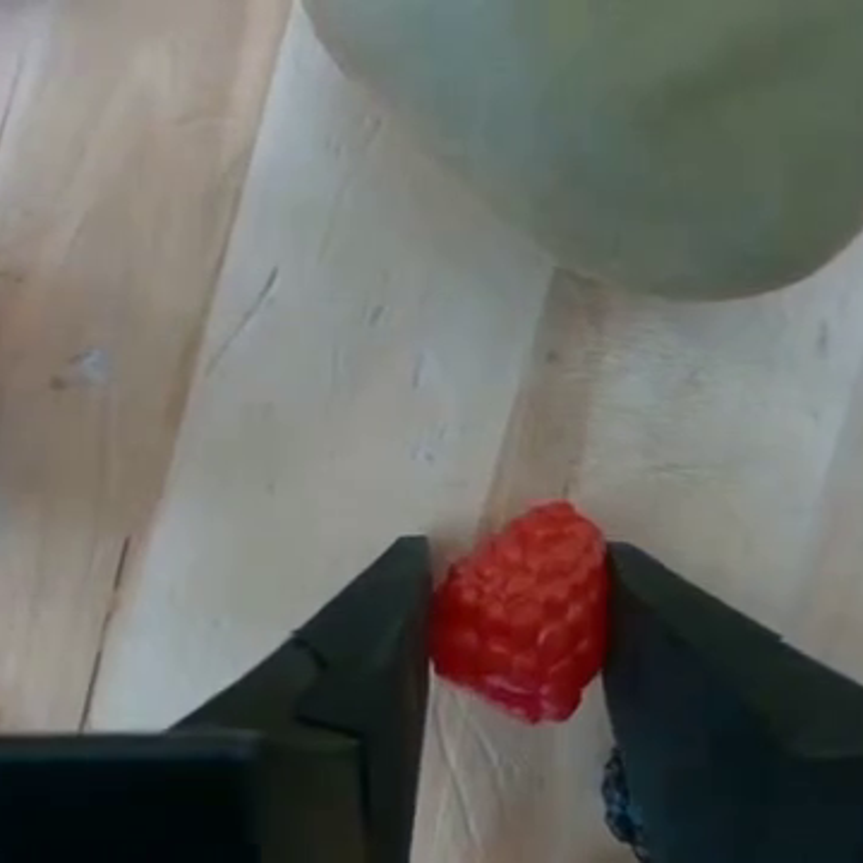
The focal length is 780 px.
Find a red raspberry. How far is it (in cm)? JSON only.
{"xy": [516, 624], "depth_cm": 9.4}
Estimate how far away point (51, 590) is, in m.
0.107
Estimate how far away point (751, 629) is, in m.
0.078
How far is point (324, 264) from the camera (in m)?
0.103
